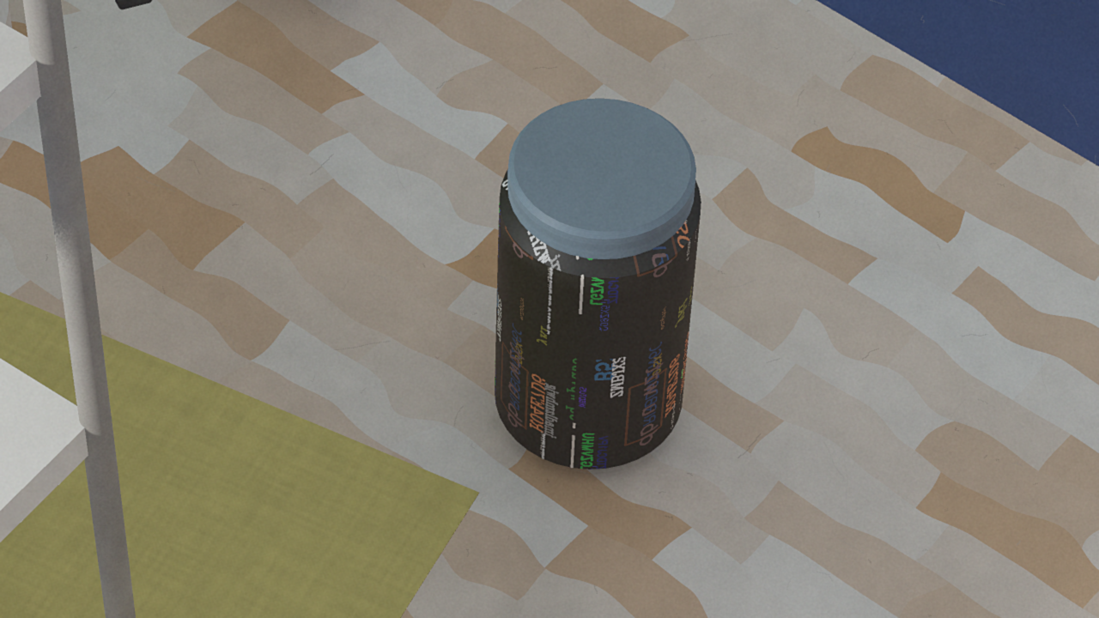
spatial distance the jar at [595, 282] to point [696, 176] - 20 cm.
the jar at [595, 282] camera distance - 120 cm.
3D distance between point [657, 176] and point [36, 305] - 28 cm.
3D distance between point [641, 295] and point [506, 424] - 11 cm.
point [696, 176] or point [657, 176] farther away - Point [696, 176].
range to point [36, 305] - 134 cm.
point [641, 295] range from camera - 121 cm.
point [652, 269] camera distance - 120 cm.
